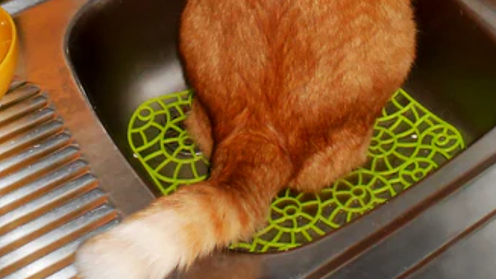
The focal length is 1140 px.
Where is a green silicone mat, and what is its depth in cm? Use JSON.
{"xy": [304, 211], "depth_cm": 91.1}
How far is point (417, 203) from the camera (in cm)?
78.7
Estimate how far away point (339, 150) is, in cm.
89.3
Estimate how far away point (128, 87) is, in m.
1.03
